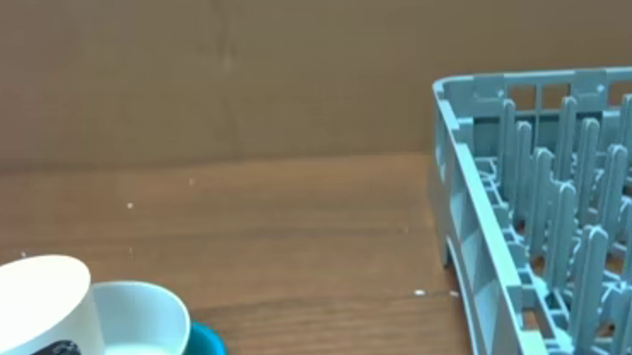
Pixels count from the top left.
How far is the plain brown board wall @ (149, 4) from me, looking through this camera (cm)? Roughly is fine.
58
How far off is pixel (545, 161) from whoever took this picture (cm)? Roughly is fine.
38
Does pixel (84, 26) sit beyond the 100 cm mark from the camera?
No
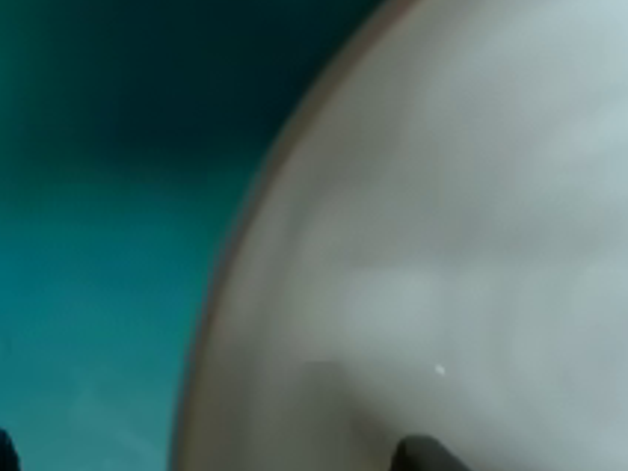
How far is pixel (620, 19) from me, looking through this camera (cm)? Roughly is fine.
11
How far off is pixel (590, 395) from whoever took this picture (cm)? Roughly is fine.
12
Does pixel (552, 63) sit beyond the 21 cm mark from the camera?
No
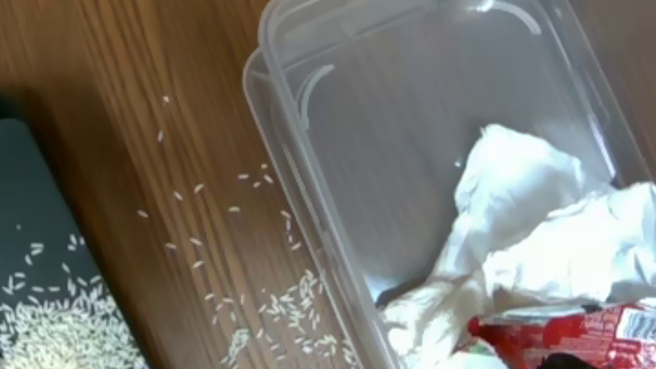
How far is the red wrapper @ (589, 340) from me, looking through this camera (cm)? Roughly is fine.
31
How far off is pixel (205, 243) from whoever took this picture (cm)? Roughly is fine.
33
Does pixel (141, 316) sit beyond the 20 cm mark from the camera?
Yes
